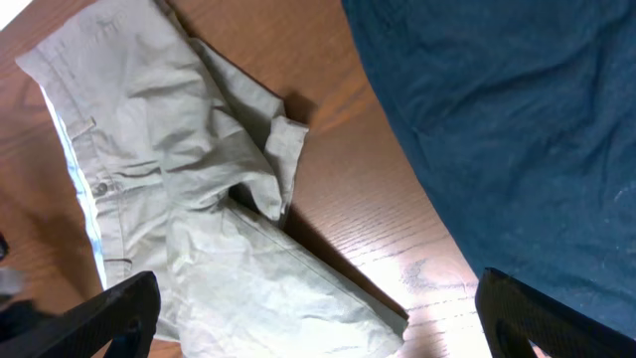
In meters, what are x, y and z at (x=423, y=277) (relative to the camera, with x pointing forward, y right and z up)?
(0.367, 0.124, -0.115)

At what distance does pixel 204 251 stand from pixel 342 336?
0.19 m

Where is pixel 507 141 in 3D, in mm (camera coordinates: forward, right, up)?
(309, 185, 34)

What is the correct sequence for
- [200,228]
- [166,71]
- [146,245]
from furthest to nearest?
1. [146,245]
2. [166,71]
3. [200,228]

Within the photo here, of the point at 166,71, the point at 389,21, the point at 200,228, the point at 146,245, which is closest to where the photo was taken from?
the point at 389,21

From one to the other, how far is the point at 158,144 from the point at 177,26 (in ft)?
0.48

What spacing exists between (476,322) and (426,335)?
0.06m

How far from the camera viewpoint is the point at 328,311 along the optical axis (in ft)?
1.22

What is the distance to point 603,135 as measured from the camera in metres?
0.28

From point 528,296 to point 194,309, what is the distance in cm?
42.1

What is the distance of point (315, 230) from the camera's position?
39.0 centimetres

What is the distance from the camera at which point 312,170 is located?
0.38 metres

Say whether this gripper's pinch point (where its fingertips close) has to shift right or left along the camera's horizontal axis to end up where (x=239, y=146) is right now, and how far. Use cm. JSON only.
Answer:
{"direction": "left", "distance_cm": 8.3}

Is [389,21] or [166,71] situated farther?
[166,71]

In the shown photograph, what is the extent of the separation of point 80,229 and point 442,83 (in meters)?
0.54

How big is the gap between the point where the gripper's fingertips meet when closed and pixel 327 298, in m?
0.29

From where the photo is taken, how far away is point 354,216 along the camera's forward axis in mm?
376

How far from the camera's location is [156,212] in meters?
0.45

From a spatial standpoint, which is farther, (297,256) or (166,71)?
(166,71)

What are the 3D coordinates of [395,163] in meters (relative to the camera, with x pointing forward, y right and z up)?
(0.355, 0.088, 0.015)

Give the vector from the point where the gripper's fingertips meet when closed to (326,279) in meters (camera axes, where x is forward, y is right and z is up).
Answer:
(0.266, 0.013, -0.080)

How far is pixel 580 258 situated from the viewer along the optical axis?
314 millimetres

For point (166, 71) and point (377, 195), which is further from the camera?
point (166, 71)

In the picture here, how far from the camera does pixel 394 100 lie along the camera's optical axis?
337 mm

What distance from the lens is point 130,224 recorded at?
0.46 meters

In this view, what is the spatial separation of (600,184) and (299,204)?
297mm

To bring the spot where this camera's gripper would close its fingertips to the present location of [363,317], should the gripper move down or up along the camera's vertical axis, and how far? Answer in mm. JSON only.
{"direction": "down", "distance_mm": 122}
